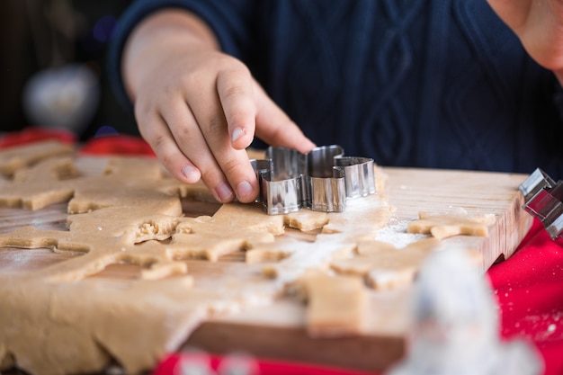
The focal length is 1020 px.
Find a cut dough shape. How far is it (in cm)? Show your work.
Position in the image: (387, 263)
Endpoints: (334, 270), (439, 246)
Span in the image = √((439 - 334)² + (270 - 246)²) = 108 px
Physical span ≈ 5.7 cm
Distance = focal length · physical span / span in the image = 1020 · 5.7 / 108 = 53.8 cm
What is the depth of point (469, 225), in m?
0.595
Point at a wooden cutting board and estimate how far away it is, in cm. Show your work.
Position in the image: (386, 306)
Endpoints: (208, 349), (523, 179)
Span in the image = √((523 - 208)² + (349 - 179)²) = 358 px
Physical span ≈ 17.8 cm
Distance = focal length · physical span / span in the image = 1020 · 17.8 / 358 = 50.7 cm
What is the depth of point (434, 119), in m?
0.850
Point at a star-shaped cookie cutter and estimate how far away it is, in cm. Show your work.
Position in the image: (312, 179)
Endpoints: (258, 182), (374, 177)
Span in the image = √((374 - 258)² + (182 - 177)²) = 116 px
Physical span ≈ 7.5 cm
Distance = focal length · physical span / span in the image = 1020 · 7.5 / 116 = 65.9 cm
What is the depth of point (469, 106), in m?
0.833
